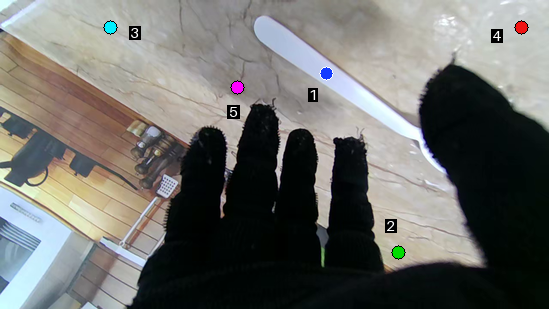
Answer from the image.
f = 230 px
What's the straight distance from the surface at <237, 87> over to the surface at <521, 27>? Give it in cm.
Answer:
approx. 17.5 cm
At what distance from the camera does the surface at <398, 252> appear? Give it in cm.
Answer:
approx. 37.1 cm
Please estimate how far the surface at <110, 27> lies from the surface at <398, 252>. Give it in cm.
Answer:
approx. 47.3 cm
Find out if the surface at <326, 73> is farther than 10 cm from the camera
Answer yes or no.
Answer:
yes
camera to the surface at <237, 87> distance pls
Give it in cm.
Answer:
approx. 20.8 cm
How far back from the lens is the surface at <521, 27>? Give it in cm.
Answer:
approx. 8.9 cm
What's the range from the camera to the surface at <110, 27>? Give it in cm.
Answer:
approx. 21.8 cm
